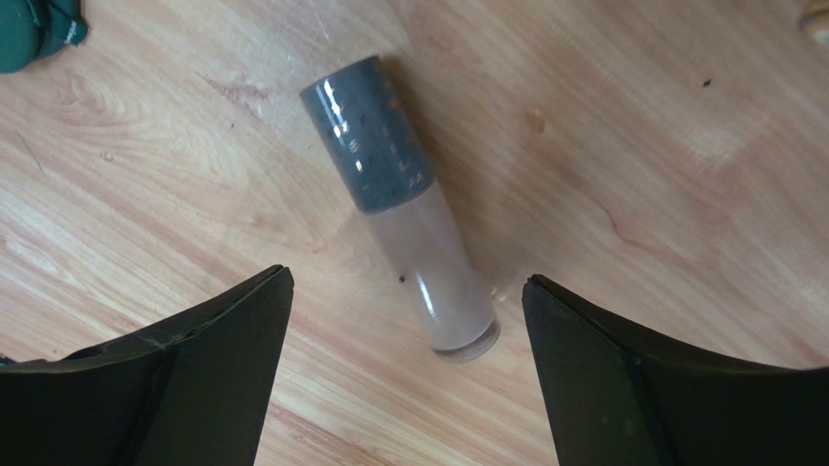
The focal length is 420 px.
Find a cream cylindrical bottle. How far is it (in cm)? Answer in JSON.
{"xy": [352, 102], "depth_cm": 13.0}
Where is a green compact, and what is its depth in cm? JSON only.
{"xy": [41, 23], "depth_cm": 14.4}
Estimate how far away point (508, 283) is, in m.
0.183
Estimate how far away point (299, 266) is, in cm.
18.8
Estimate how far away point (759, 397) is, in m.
0.049
